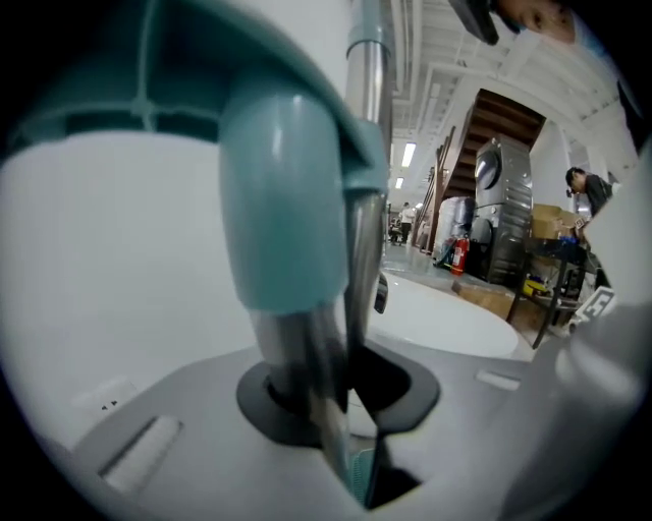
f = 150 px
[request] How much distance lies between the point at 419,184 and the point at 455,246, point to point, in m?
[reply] 3.552 meters
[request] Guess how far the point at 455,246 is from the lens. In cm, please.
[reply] 141.2 centimeters
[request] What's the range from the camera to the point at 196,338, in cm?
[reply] 15.7 centimeters
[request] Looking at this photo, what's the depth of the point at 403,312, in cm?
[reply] 29.1 centimeters
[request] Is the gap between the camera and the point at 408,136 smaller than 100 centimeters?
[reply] no
